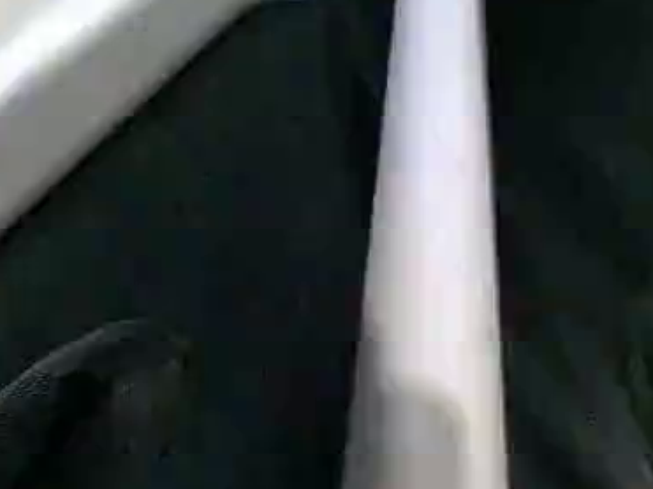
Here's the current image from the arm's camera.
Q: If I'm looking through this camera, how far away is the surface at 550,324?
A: 0.220 m.
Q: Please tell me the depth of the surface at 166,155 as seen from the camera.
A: 0.237 m.
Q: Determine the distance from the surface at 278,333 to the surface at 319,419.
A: 0.029 m.
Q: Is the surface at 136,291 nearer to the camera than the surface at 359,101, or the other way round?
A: The surface at 136,291.
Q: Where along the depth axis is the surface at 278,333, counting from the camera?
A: 0.203 m.
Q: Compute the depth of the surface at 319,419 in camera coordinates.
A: 0.189 m.
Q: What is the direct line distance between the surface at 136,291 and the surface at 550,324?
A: 0.129 m.
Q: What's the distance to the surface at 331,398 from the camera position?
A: 0.193 m.
